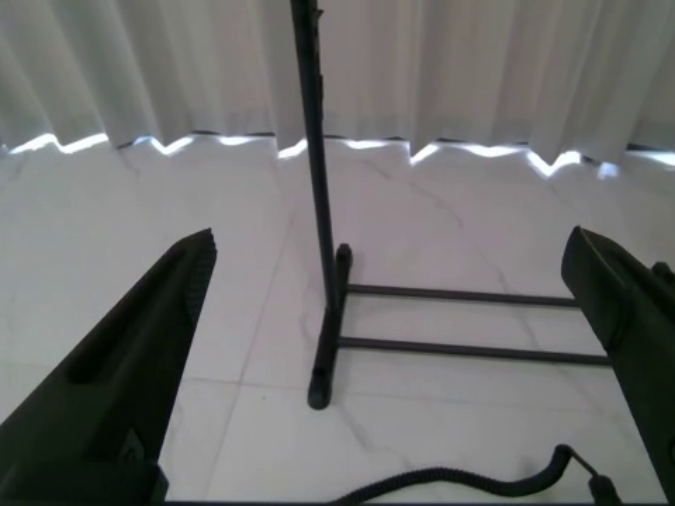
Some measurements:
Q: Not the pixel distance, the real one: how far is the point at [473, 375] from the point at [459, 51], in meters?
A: 0.880 meters
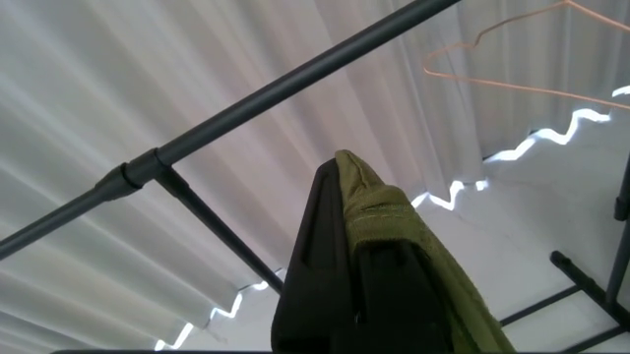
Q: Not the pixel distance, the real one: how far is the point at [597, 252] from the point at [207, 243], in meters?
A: 1.462 meters
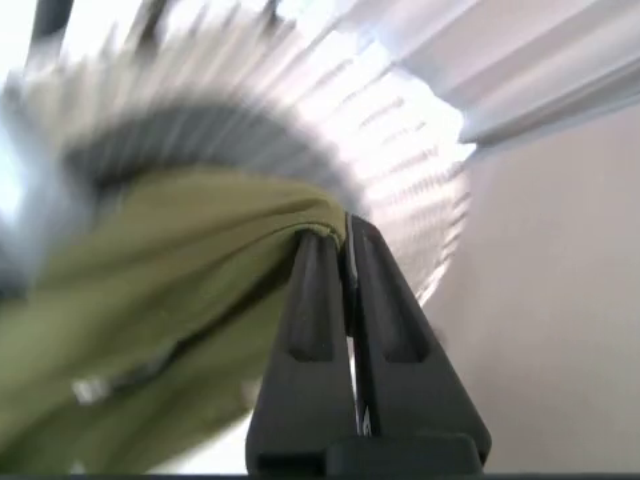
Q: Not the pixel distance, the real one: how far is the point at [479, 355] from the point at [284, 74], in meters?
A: 0.723 meters
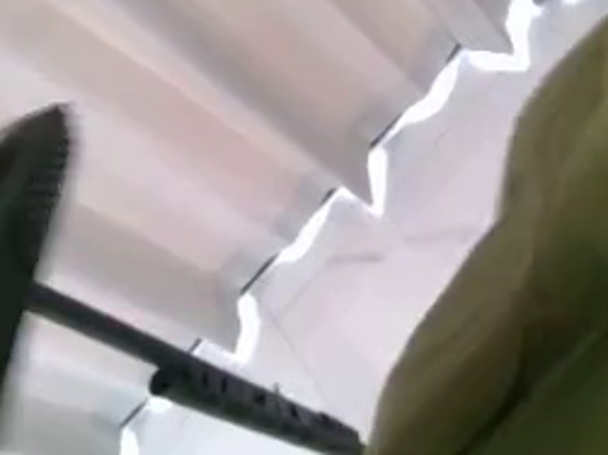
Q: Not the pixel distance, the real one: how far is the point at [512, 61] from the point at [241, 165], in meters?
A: 0.565 meters
